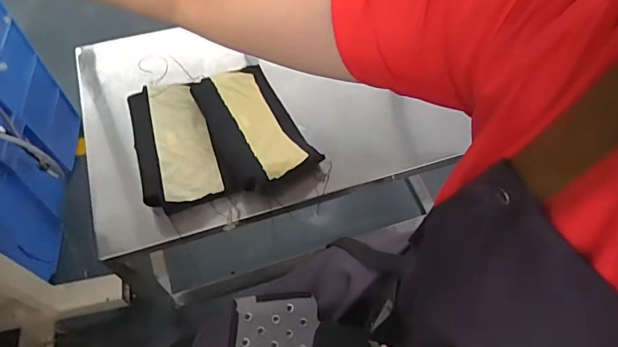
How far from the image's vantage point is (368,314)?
0.473 metres

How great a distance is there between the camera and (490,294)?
275 millimetres

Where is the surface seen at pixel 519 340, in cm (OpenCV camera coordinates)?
(12.8, 10.2, 26.6)

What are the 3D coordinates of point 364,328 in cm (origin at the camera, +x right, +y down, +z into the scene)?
(5.9, 16.6, 46.7)

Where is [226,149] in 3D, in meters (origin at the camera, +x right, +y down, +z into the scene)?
(-0.137, -0.040, 0.725)

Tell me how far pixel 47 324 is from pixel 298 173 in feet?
2.350

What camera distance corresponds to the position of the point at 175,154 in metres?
0.713

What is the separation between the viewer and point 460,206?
0.944ft

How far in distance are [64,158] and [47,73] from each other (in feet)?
0.743

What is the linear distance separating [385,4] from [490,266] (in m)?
0.170

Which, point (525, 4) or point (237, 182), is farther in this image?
point (237, 182)

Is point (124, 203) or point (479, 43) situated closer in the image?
point (479, 43)

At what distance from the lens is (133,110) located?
29.33 inches

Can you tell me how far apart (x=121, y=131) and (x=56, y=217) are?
1.498ft

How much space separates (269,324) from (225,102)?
1.241 feet

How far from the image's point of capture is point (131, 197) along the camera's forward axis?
2.655 feet

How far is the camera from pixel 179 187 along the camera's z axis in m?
0.679

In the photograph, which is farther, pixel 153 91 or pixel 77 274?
pixel 77 274

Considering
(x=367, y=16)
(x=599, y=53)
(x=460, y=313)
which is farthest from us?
(x=460, y=313)

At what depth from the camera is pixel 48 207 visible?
1.054 metres

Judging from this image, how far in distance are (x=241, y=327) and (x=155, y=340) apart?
579 millimetres

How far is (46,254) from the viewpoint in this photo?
1044 mm

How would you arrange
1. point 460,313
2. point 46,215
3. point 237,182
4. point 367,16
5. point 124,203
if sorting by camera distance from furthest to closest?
point 46,215 → point 124,203 → point 237,182 → point 460,313 → point 367,16
